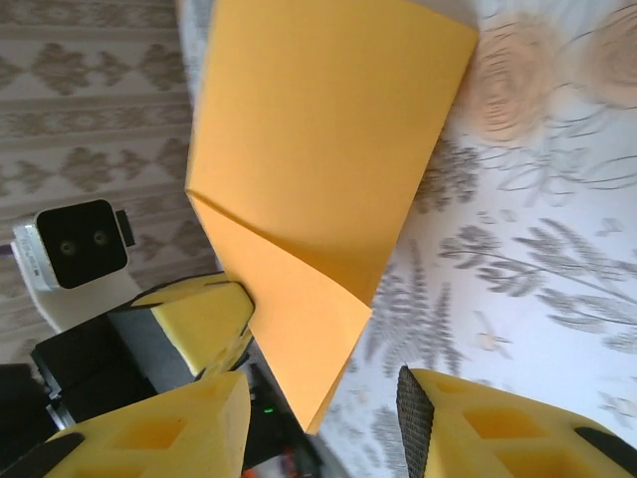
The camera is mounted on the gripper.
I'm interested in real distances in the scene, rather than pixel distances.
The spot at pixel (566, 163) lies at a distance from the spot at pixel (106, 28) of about 64.2 centimeters.
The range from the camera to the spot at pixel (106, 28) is 55.3 centimeters.
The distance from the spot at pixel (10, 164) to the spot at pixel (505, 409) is 67.6 centimeters.
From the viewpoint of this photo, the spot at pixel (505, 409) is 7.0 centimeters away.
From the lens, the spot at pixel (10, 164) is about 53.8 centimeters away.
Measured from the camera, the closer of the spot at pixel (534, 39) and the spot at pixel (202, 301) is the spot at pixel (534, 39).
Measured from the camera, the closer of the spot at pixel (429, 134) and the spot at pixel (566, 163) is the spot at pixel (566, 163).
